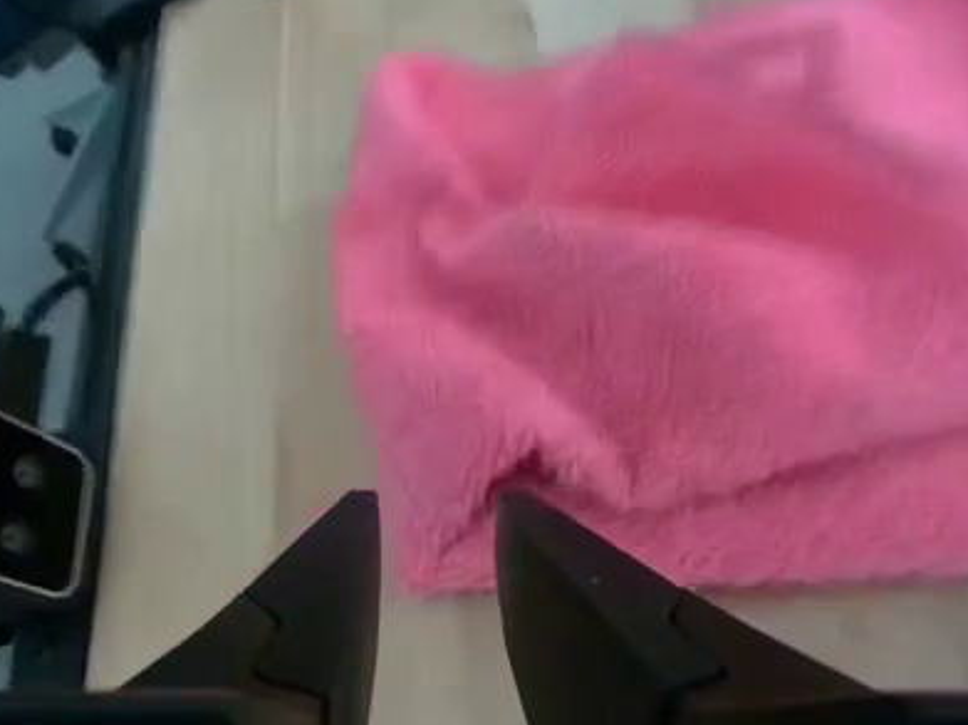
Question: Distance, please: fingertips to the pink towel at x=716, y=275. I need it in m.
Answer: 0.091

